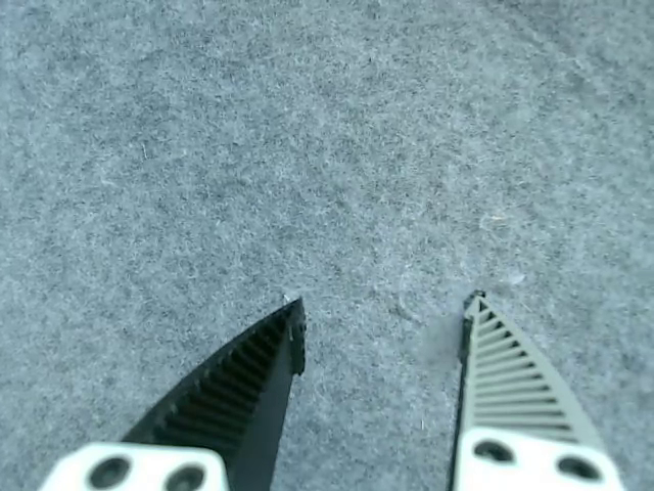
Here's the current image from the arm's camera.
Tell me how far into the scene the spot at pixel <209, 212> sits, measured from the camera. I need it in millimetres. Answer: 198 millimetres
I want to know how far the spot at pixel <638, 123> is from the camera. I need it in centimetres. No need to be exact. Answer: 19 centimetres
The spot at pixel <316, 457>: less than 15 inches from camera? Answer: Yep
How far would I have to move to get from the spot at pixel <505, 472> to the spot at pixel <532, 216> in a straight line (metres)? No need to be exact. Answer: 0.14 metres
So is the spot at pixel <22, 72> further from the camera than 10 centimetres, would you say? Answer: Yep
